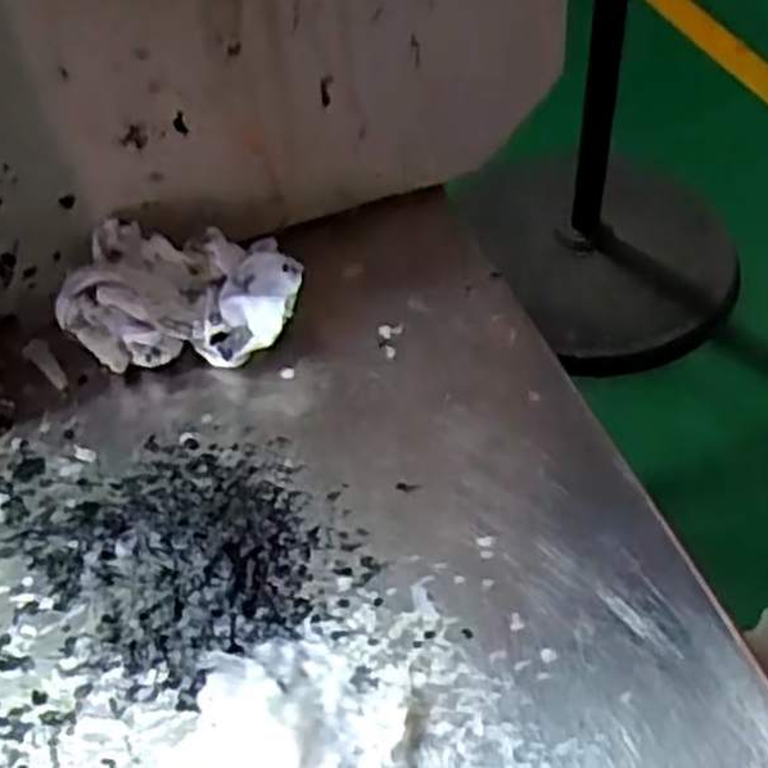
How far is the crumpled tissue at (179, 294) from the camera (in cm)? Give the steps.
Edge pixels: (59, 290), (294, 311)
Actual span ≈ 6.8 cm
Apparent span = √((294 − 59)² + (311 − 290)²) = 236 px
Focal length ≈ 960 px
Depth = focal length × actual span ÷ apparent span = 960 × 6.8 ÷ 236 = 27.7 cm
